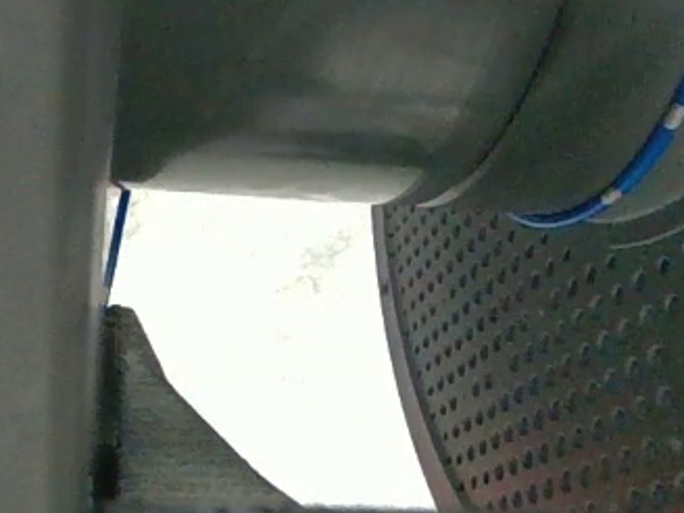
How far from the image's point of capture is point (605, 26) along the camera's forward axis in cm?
9.1

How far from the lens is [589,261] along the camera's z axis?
12.1 cm

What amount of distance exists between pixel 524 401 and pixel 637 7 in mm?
63

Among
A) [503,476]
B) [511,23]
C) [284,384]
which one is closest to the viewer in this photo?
[511,23]

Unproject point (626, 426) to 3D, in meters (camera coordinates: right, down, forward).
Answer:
(0.032, 0.020, 0.116)

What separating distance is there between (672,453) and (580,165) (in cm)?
3.3

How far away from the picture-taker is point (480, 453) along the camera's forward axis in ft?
0.49

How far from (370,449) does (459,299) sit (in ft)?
0.69

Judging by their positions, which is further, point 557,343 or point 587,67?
point 557,343

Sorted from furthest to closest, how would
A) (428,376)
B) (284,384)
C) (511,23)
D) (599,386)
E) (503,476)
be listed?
(284,384), (428,376), (503,476), (599,386), (511,23)

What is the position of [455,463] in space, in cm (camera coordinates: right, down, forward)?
(1.8, 3.4, 15.8)

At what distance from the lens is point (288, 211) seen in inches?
13.29

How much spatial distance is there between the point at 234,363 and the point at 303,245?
5.6 cm

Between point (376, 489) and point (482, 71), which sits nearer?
point (482, 71)

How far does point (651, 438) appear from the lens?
11.1 cm

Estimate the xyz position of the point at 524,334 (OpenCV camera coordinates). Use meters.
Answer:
(0.024, 0.011, 0.136)

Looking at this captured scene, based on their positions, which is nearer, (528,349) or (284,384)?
(528,349)

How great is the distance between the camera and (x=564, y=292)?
0.414 ft

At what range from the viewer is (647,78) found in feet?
0.31

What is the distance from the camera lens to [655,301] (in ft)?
0.36

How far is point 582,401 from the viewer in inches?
4.85

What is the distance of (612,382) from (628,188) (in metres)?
0.03
